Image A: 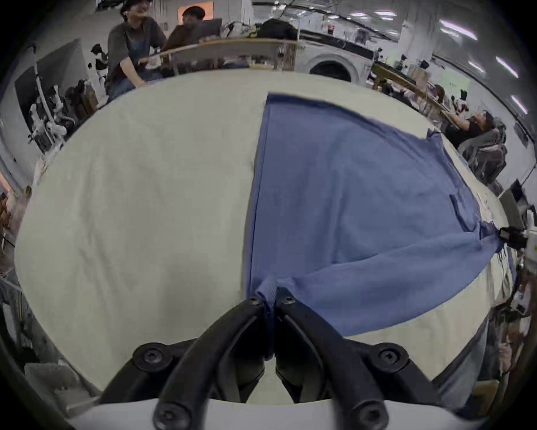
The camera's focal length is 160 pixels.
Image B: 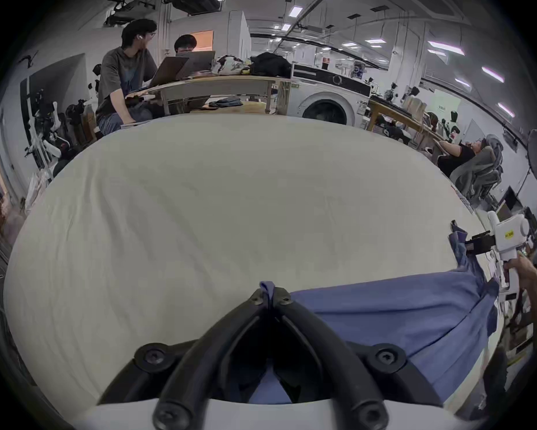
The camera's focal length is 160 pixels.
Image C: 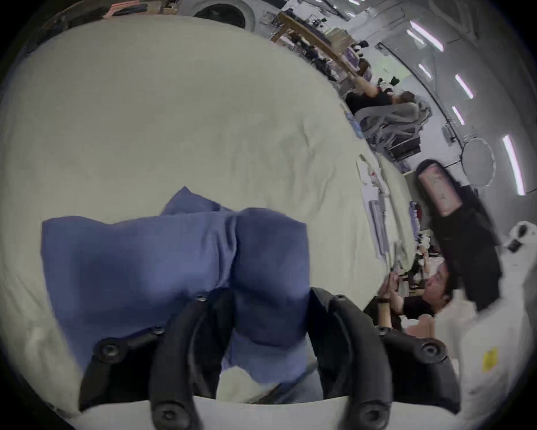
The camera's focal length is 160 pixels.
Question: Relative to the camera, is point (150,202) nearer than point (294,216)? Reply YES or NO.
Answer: YES

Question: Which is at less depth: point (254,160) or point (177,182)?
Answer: point (177,182)

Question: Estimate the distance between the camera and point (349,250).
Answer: 0.300 metres

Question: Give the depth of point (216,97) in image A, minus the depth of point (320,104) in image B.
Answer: -0.602 metres

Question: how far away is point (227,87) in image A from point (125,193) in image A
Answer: 0.416 metres

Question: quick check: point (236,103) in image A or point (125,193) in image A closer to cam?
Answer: point (125,193) in image A

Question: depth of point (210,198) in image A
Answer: 0.176 metres

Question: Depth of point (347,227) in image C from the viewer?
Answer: 0.316 metres

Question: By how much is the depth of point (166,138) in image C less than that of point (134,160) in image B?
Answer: 0.165 metres

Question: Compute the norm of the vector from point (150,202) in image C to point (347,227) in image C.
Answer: 0.332 metres

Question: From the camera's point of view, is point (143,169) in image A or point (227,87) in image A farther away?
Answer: point (227,87) in image A

